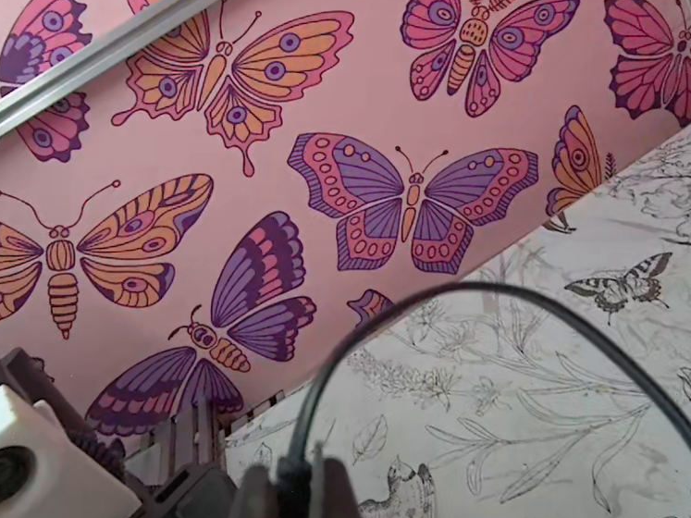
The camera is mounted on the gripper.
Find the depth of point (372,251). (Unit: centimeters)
74.8

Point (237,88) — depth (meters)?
0.644

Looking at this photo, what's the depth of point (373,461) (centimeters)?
57.0

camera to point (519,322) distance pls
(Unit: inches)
23.9

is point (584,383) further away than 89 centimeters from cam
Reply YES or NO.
NO

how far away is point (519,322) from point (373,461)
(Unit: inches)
6.9

